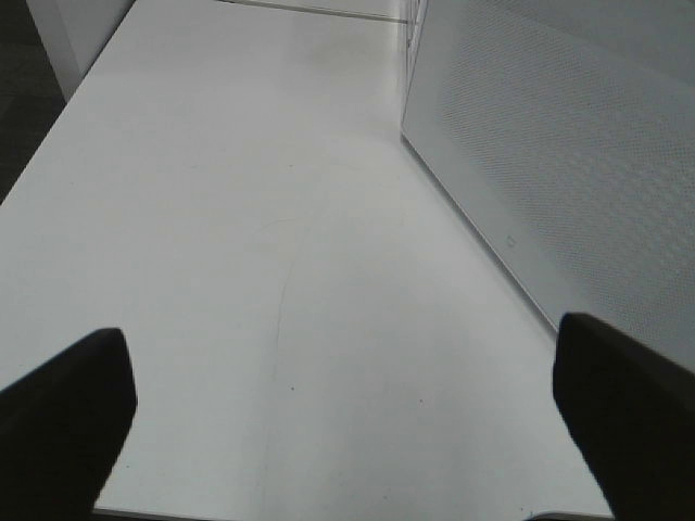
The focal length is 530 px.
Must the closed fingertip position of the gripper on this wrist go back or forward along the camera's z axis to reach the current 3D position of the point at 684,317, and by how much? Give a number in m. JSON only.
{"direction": "forward", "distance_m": 0.183}

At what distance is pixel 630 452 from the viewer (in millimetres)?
96

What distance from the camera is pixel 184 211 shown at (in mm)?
479

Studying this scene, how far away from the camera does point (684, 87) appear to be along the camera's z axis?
268mm

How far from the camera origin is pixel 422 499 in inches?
13.50

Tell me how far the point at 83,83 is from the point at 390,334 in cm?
43.2

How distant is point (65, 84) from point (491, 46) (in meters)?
0.457

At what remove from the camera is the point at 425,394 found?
0.387 metres

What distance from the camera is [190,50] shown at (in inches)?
25.03

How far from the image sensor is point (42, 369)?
0.320ft

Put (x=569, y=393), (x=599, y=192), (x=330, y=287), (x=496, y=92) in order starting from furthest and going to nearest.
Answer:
1. (x=330, y=287)
2. (x=496, y=92)
3. (x=599, y=192)
4. (x=569, y=393)

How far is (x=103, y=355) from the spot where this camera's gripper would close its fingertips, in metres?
0.050

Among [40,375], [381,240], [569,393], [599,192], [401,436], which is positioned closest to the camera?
[40,375]

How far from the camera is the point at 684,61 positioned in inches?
10.40

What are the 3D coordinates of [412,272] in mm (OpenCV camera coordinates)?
(57, 31, 454)

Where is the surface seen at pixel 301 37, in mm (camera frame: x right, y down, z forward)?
(-55, -248, 670)

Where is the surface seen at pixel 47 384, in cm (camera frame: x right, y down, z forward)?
(-5.1, 2.5, 9.2)

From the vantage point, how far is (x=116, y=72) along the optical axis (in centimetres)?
59.8

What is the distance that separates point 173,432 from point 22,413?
0.299 meters

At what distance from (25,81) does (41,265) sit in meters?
1.617

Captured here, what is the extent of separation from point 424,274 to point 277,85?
291 mm

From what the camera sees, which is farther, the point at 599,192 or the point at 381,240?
the point at 381,240

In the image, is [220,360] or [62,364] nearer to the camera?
[62,364]

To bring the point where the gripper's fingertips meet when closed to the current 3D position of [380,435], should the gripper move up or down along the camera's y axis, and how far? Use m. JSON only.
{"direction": "down", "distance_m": 0.104}

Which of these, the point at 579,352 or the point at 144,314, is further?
the point at 144,314

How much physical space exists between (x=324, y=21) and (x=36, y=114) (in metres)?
1.322

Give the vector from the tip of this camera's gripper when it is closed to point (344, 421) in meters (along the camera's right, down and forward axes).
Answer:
(0.000, 0.096, 0.249)
